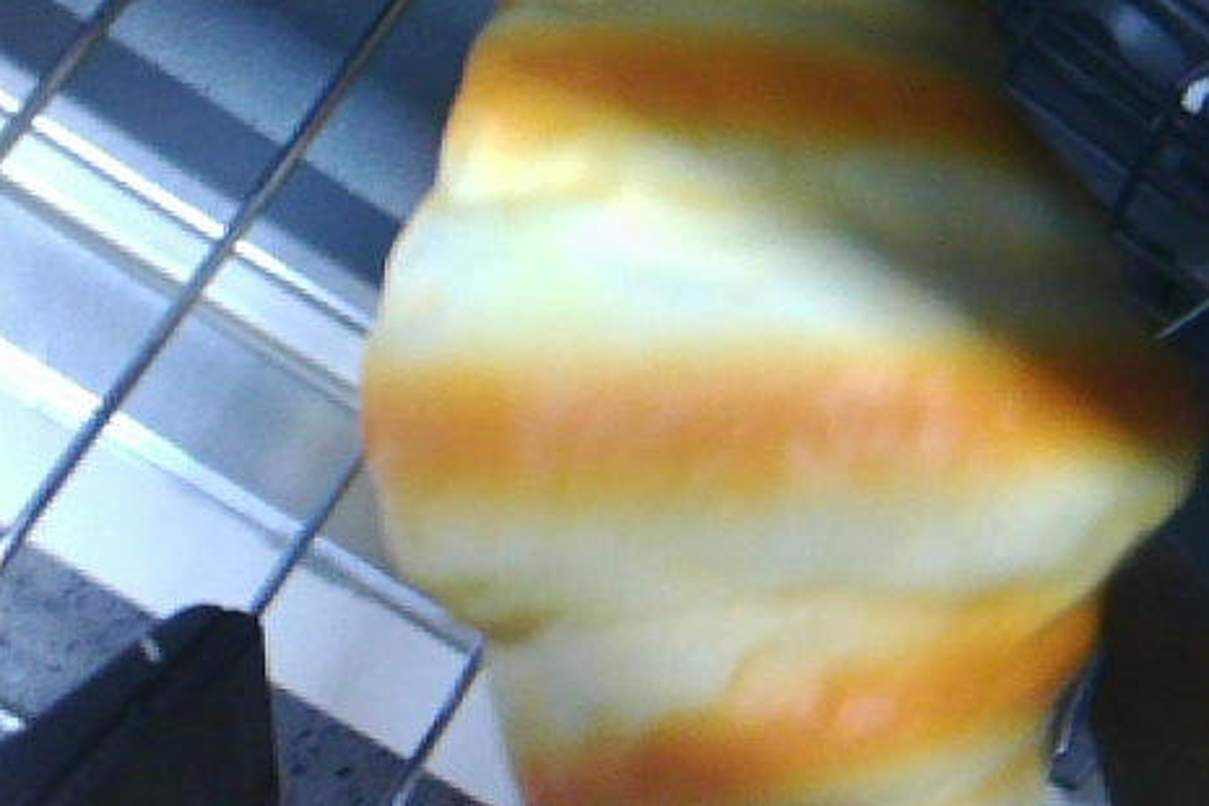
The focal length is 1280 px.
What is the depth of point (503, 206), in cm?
10.8
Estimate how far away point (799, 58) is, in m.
0.108
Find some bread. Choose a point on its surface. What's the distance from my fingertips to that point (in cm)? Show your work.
Where the fingertips would meet: at (685, 690), depth ≈ 11.7 cm
Bread: at (778, 422), depth ≈ 9.9 cm
Ahead = object depth − fingertip depth = 9.9 − 11.7 = -1.8 cm
Right of the fingertips ≈ 0.7 cm
Down from the fingertips ≈ -2.5 cm
Total distance = √(ahead² + right² + down²) = √((-1.8)² + 0.7² + (-2.5)²) = 3.2 cm
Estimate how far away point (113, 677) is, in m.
0.098
